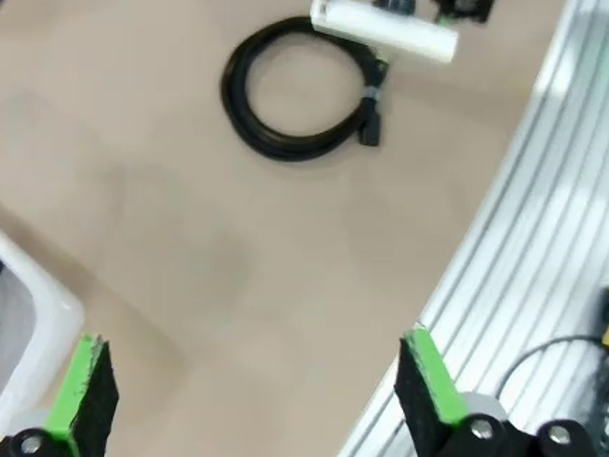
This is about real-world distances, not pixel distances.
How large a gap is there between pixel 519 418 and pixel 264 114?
476 mm

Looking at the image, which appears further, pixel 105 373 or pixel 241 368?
pixel 241 368

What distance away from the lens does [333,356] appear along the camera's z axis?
447 millimetres

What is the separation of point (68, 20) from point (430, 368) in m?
0.553

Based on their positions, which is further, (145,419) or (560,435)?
(145,419)

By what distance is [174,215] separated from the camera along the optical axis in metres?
0.467

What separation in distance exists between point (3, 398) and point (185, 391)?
16.6 cm

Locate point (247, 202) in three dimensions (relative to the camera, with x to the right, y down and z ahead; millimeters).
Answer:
(-52, -24, 469)

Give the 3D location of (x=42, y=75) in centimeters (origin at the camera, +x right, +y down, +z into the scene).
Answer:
(-28.6, -16.9, 49.3)

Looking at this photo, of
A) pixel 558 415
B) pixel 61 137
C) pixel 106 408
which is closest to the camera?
pixel 106 408

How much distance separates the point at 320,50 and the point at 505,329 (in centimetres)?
39.6

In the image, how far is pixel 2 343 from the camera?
0.444 metres

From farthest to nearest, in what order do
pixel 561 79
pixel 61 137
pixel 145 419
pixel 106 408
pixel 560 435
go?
pixel 561 79 > pixel 61 137 > pixel 145 419 > pixel 106 408 > pixel 560 435

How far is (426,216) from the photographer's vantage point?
46.6cm

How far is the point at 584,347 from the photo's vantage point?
1.934 feet

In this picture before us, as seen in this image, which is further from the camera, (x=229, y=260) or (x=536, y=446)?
(x=229, y=260)

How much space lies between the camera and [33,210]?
46.9 centimetres

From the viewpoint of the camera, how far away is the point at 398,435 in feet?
1.901

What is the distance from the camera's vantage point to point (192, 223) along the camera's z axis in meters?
0.466

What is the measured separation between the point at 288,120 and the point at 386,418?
365mm

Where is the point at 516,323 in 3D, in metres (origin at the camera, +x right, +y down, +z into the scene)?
(0.267, 0.119, 0.597)

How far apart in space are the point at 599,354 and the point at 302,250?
0.441 metres

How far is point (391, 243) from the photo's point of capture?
1.517ft
